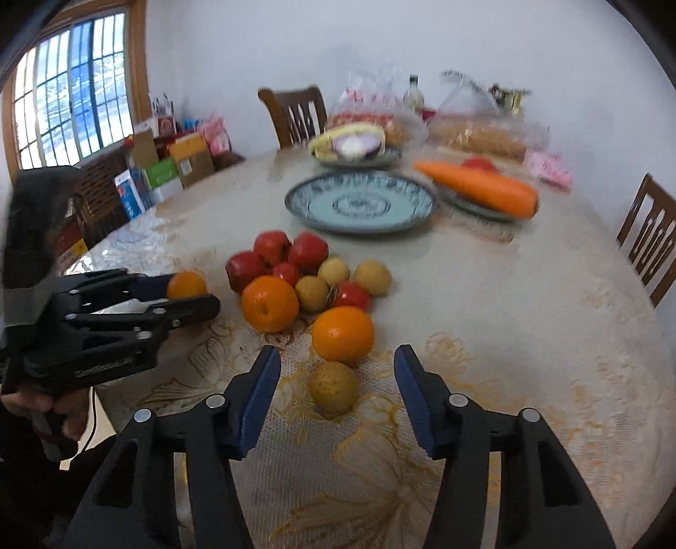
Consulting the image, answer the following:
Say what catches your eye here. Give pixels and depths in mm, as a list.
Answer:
- orange [343, 334]: 130 mm
- small yellow-brown fruit [334, 387]: 114 mm

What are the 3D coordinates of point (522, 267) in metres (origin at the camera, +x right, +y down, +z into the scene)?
(0.180, -0.016, 0.209)

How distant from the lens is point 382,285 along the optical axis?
17.5 centimetres

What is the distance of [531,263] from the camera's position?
0.214 metres

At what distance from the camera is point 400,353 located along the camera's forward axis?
0.108 metres

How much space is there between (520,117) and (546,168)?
0.587ft

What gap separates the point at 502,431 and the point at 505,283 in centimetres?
16.9

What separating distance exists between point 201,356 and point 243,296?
0.169ft

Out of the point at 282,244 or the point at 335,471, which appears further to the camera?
the point at 282,244

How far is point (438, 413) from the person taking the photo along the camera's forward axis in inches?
2.79

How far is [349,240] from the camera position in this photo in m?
0.245

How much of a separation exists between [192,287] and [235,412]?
126 millimetres

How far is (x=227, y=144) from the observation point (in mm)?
1571

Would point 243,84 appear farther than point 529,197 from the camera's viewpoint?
Yes

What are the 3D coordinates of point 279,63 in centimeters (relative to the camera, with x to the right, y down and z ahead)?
(-34.6, -127.2, 107.3)

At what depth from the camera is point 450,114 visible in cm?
61.2

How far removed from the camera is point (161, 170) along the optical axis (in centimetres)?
126.8

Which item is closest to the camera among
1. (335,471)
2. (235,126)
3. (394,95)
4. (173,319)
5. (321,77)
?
(335,471)
